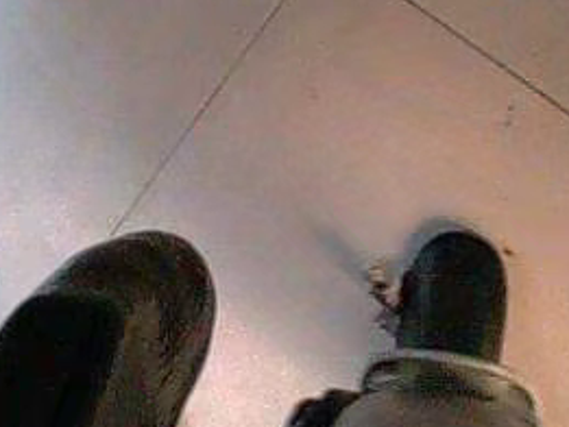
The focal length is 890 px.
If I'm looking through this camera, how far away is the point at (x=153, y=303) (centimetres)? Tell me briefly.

Estimated at 8.7 cm.

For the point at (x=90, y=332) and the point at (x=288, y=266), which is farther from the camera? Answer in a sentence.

The point at (x=288, y=266) is deeper.

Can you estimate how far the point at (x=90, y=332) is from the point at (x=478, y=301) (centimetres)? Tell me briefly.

Estimated: 50.8 cm.

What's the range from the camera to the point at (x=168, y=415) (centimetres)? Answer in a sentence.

It's 9.6 cm away.

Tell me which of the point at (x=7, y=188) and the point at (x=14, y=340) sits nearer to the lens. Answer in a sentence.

The point at (x=14, y=340) is in front.

